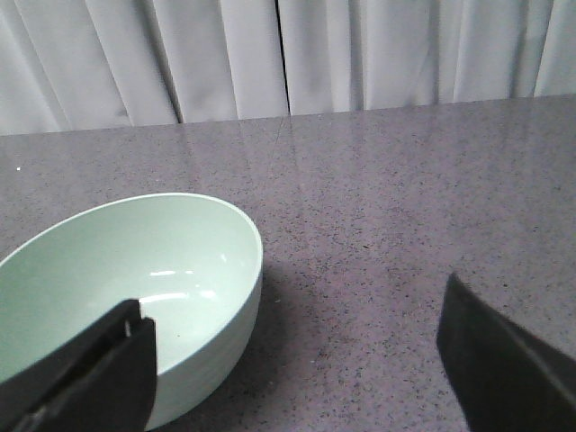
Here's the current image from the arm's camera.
> does the camera sit more than 20cm from the green bowl near (118,280)
Answer yes or no.
Yes
> does the camera sit more than 70cm from pixel (418,357)
Answer yes or no.
No
> does the camera sit more than 20cm from pixel (89,255)
Answer yes or no.
Yes
> does the camera sit more than 95cm from pixel (425,271)
Answer yes or no.
No
> does the camera sit more than 140cm from pixel (243,116)
Answer yes or no.
No
